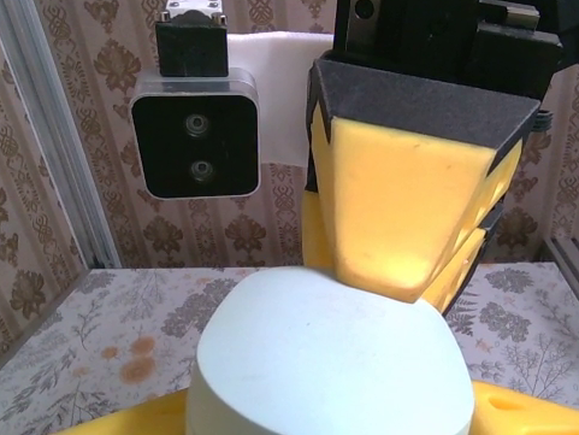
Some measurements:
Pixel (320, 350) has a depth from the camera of 6.8 centimetres.
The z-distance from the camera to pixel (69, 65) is 69.3 centimetres.
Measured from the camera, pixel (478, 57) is 12.7 centimetres away.
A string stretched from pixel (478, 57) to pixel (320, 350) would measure 9.9 centimetres.
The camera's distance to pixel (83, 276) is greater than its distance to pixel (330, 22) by 17.8 centimetres.
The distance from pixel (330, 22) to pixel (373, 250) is 58.0 centimetres.
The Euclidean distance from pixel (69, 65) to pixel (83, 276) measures 32.4 centimetres.
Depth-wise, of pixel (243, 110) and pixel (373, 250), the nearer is pixel (373, 250).
